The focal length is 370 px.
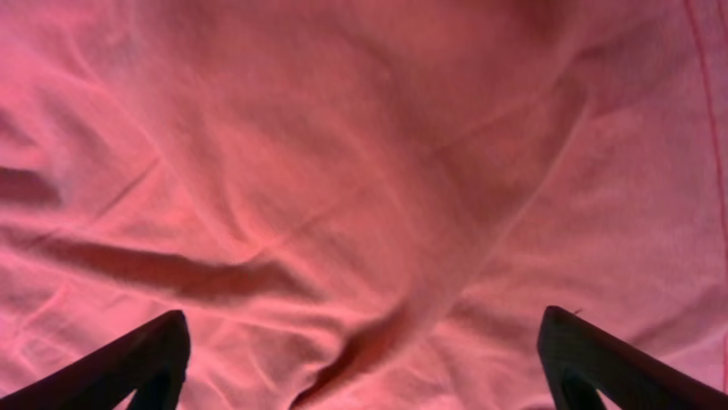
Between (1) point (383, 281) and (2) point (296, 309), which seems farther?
(2) point (296, 309)

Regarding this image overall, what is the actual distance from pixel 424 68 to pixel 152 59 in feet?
0.34

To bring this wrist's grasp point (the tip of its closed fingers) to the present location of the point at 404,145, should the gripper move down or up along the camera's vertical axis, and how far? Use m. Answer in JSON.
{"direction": "up", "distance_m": 0.057}

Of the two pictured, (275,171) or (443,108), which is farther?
(275,171)

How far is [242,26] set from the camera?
13.1 cm

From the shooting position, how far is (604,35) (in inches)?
4.43

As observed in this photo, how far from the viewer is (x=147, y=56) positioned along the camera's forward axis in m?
0.14

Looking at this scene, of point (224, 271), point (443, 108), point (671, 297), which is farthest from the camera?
point (224, 271)

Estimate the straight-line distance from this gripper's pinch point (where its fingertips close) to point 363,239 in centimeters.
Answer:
7.4

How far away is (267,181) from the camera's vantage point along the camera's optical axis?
16.1cm

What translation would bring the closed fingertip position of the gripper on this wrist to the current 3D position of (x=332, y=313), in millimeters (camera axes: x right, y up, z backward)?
(-14, -23, -98)

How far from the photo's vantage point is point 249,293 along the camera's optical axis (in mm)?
197

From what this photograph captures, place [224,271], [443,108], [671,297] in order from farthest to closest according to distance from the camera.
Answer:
1. [224,271]
2. [671,297]
3. [443,108]

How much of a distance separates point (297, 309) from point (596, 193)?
0.487 ft

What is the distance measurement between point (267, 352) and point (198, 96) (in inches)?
5.92

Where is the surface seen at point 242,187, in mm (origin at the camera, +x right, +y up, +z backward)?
(-53, 7, -165)

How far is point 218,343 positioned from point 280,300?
6.3cm

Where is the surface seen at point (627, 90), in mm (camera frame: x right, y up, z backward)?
(87, 37, -119)

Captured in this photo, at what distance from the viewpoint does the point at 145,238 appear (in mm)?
192

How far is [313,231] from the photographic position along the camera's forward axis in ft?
0.56

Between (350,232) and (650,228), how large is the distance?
118 millimetres

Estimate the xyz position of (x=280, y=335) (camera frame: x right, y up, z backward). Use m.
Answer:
(-0.046, -0.075, -0.210)

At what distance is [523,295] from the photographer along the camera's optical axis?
166 millimetres

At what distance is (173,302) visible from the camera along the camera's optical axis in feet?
0.70

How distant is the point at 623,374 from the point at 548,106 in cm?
8.9

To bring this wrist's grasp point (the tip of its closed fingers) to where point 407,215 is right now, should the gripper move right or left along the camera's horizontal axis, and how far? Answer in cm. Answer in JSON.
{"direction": "right", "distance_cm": 2.0}
